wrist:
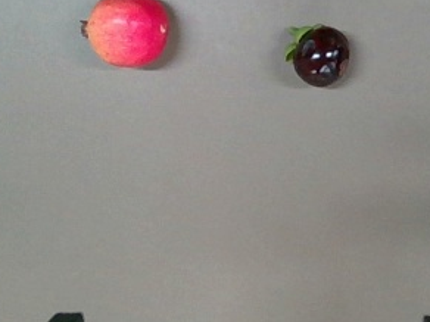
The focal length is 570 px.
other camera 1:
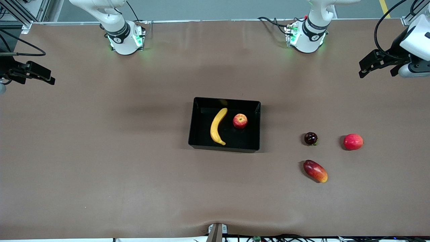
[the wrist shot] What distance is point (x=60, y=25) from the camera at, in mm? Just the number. 637
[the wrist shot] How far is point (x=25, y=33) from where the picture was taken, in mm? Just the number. 646
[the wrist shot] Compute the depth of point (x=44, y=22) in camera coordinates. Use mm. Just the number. 640
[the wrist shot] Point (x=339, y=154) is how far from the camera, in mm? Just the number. 618
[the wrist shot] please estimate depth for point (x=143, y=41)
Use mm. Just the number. 571
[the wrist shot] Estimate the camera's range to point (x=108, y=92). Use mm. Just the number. 645
